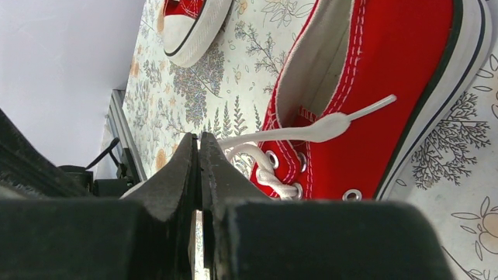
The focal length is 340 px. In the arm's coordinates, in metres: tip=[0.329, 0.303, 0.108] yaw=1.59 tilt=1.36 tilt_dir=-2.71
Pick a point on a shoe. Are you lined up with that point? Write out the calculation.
Shoe: pixel (386, 58)
Spot straight below the gripper: (273, 142)
Offset right in the image ~ 0.058 m
Offset up in the image ~ 0.028 m
Image right, in the arm's axes = (cos(yaw), sin(yaw)) = (cos(1.59), sin(1.59)) = (-0.019, 1.000)
Image up, in the arm's axes = (-sin(yaw), cos(yaw)) = (-1.000, -0.019)
Move = offset right * image right + offset up * image up = 0.058 * (-0.019, 1.000) + 0.028 * (-1.000, -0.019) = (-0.029, 0.057) m
Goal = tip + move = (0.329, 0.303) + (-0.029, 0.057) = (0.300, 0.360) m
Distance to move = sqrt((-0.029)**2 + 0.057**2) = 0.064 m
Lined up (within 0.02 m)? 0.064 >= 0.02, so no
